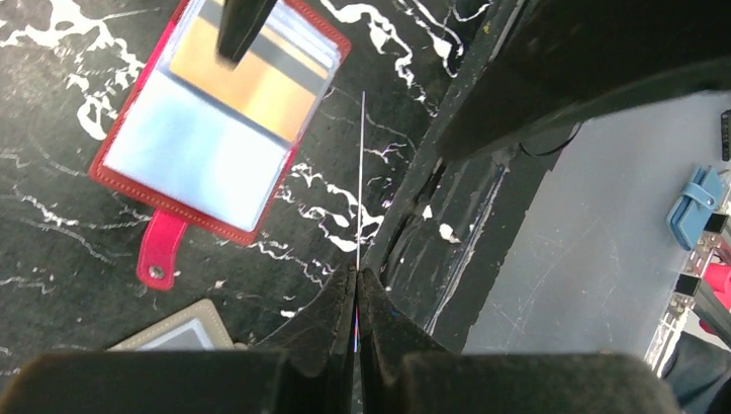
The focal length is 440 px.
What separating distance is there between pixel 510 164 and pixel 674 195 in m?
0.351

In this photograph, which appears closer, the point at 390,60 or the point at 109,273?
the point at 109,273

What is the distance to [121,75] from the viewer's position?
0.808ft

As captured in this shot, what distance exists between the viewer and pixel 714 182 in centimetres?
62.7

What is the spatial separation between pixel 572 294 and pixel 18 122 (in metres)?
0.539

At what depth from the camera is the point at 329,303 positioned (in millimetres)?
103

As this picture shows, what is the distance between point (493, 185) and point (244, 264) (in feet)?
0.806

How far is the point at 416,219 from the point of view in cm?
37.9

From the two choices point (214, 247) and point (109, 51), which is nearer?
point (109, 51)

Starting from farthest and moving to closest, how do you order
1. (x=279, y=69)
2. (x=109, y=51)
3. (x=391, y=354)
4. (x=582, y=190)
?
(x=582, y=190)
(x=279, y=69)
(x=109, y=51)
(x=391, y=354)

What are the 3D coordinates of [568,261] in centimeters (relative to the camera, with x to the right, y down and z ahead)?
(23.4, 6.3, 50.2)

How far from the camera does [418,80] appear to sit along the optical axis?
1.160 ft

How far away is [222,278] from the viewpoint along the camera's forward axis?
0.965 feet

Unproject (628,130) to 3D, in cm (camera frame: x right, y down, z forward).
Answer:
(31.4, -9.2, 52.3)

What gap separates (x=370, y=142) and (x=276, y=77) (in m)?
0.092

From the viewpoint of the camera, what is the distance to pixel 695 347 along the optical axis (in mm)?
977

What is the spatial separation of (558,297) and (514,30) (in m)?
0.296

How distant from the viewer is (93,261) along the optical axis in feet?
0.826

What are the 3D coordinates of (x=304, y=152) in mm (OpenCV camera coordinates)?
(-43, -38, 311)

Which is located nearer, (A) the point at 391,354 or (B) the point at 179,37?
(A) the point at 391,354

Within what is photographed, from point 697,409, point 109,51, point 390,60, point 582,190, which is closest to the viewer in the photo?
point 109,51

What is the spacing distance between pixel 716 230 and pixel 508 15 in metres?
0.535

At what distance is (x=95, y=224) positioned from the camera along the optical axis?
250mm
